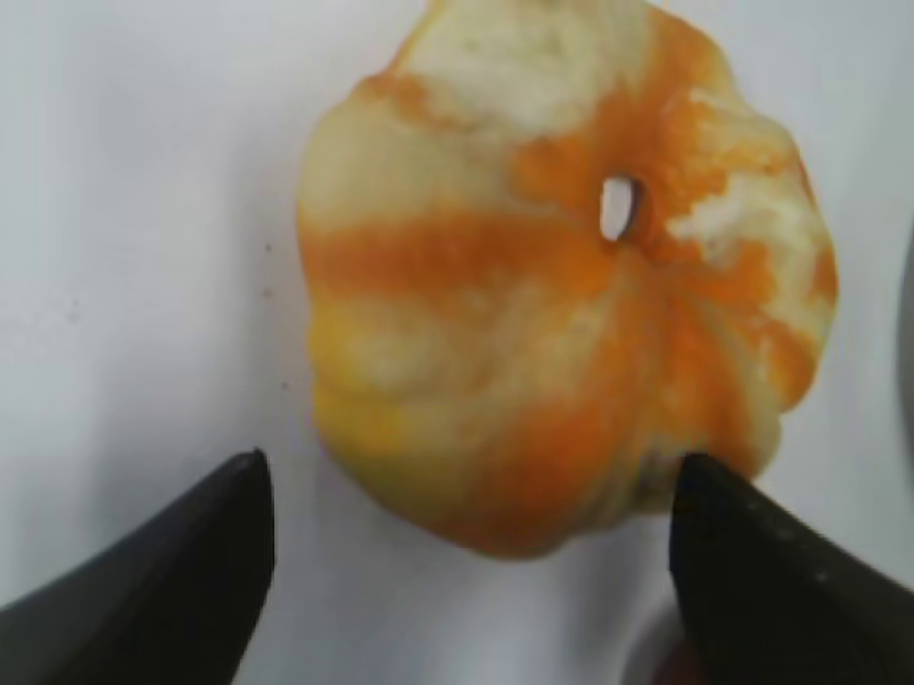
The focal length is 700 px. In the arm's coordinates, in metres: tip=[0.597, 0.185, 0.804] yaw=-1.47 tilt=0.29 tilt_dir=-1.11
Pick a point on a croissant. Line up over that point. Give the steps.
Croissant: at (557, 286)
Going straight down, the gripper lands at: (452, 474)
Error right in the image ≈ 0.008 m
Error up in the image ≈ 0.041 m
Image right, in the arm's axes = (cos(yaw), sin(yaw)) = (cos(-1.47), sin(-1.47)) = (0.101, -0.995)
Image up, in the arm's axes = (-sin(yaw), cos(yaw)) = (0.995, 0.101)
Move = error right · image right + error up · image up = 0.008 · (0.101, -0.995) + 0.041 · (0.995, 0.101) = (0.042, -0.004) m
Goal = tip + move = (0.597, 0.185) + (0.042, -0.004) = (0.639, 0.181) m
Distance to move = √(0.042² + (-0.004)²) = 0.042 m
Lined up before moving (within 0.02 m)? 0.042 ≥ 0.02, so no
